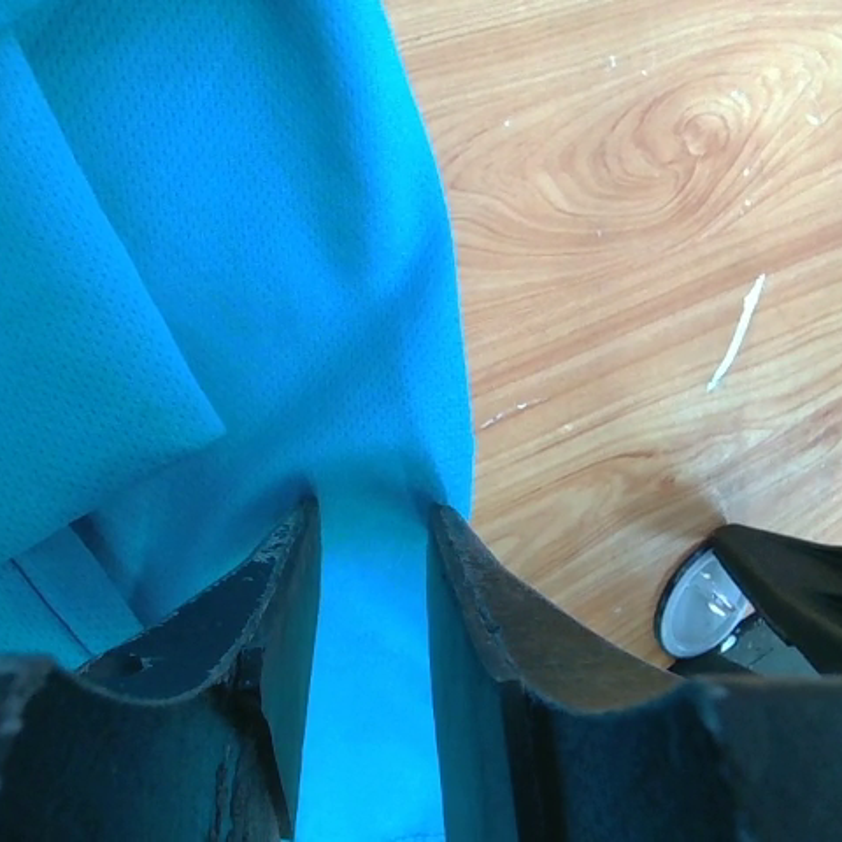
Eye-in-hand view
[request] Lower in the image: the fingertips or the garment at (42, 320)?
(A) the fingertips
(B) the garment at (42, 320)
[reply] A
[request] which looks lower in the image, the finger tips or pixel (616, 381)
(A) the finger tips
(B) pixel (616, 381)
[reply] A
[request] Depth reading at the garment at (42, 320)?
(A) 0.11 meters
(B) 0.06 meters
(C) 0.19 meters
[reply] A
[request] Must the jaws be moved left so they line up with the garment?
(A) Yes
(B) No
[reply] A
